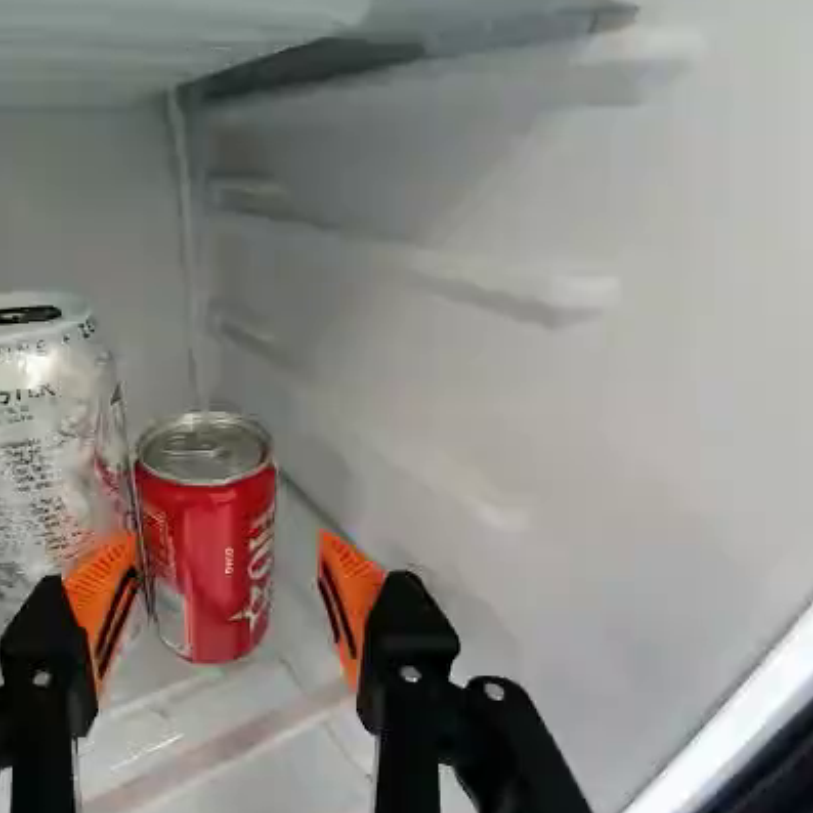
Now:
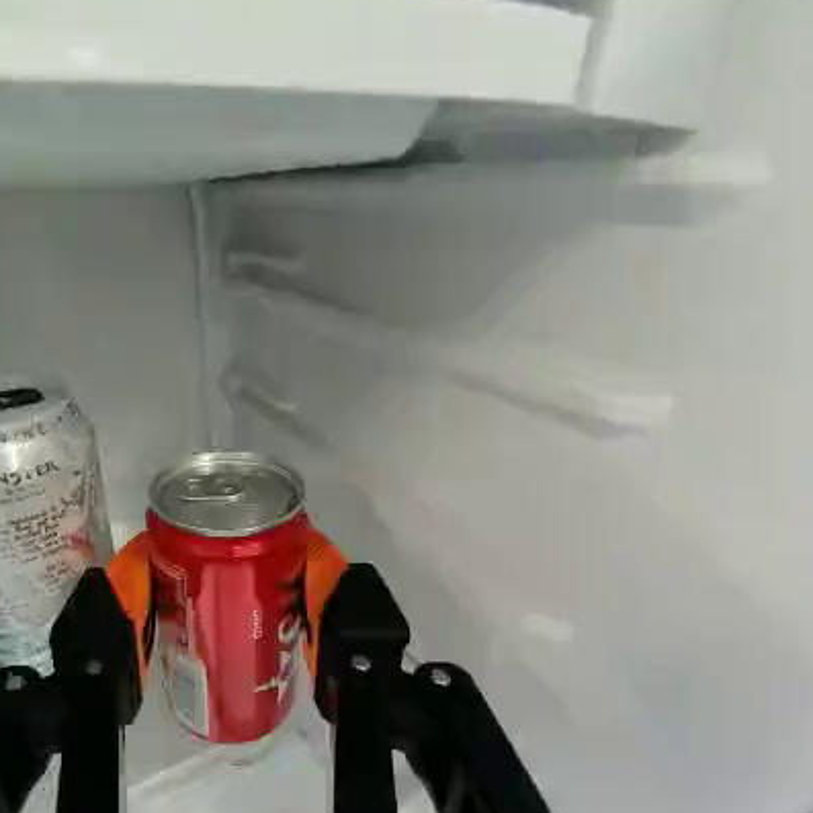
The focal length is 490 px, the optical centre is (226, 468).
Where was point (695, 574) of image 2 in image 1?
[633, 450]
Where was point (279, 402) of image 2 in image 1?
[259, 333]
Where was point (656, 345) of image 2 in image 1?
[603, 227]
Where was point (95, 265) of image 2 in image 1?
[74, 188]
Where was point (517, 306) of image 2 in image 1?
[479, 202]
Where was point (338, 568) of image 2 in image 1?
moved
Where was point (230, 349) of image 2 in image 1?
[212, 280]
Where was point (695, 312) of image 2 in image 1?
[638, 189]
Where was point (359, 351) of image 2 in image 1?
[334, 267]
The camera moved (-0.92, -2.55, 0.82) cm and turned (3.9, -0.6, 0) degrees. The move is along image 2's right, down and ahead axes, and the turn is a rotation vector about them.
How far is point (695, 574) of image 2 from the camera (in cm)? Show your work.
In image 1: (633, 450)
Lens distortion: too large to triangulate
Depth ≈ 13.6 cm
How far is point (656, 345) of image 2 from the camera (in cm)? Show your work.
In image 1: (603, 227)
Lens distortion: small
With the camera's turn undone = (603, 227) rotated by (-3.9, 0.6, 0) degrees = (600, 265)
Parallax in y = 265 - 345 = -80 px
Pixels from centre = 265 - 468 = -203 px
Depth = (focal length * move down - pixels from centre * move ahead) / parallax = (490 * (-2.55) - (-203) * 0.82) / (-80) = (-1249.5 - (-166.46)) / (-80) = -1083.04 / (-80) = 13.5 cm
